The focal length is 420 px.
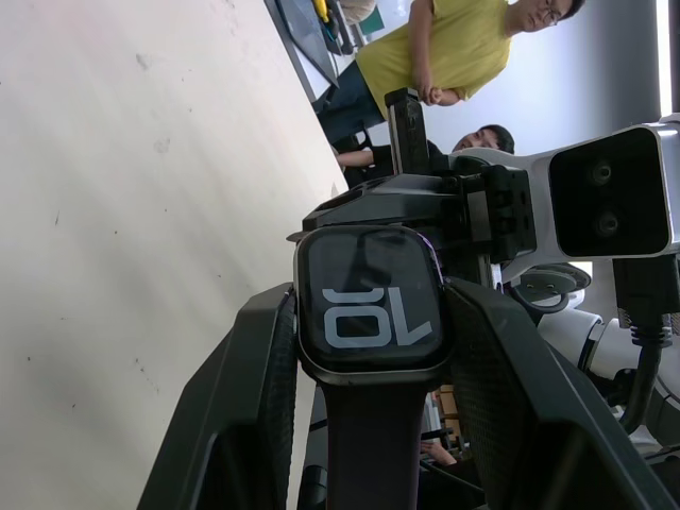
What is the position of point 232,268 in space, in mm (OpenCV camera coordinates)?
(-68, 9, 269)

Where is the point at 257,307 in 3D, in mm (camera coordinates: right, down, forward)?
(-17, 11, 87)

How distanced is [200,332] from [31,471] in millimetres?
99

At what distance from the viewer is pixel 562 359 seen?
2.56 inches

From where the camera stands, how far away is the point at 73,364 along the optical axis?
0.15m

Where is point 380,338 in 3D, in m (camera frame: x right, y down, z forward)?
(0.009, 0.018, 0.087)

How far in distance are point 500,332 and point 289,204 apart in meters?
0.35

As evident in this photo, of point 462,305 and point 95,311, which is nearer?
point 462,305

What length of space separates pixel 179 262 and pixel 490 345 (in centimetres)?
18.6

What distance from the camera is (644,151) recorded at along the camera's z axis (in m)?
0.13

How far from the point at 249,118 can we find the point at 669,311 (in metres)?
0.34

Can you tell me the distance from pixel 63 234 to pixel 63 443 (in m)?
0.08

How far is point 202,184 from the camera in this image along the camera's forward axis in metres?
0.27

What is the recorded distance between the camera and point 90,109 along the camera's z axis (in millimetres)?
195

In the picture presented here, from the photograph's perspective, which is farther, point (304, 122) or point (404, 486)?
point (304, 122)

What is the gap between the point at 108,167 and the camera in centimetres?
19.5

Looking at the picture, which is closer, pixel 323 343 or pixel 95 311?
pixel 323 343

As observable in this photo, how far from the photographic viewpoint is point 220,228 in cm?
27.1

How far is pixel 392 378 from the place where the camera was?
3.29 inches

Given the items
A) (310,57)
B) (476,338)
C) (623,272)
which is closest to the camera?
(476,338)

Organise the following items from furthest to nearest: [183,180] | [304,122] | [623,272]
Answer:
[304,122]
[183,180]
[623,272]

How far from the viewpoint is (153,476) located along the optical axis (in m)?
0.06
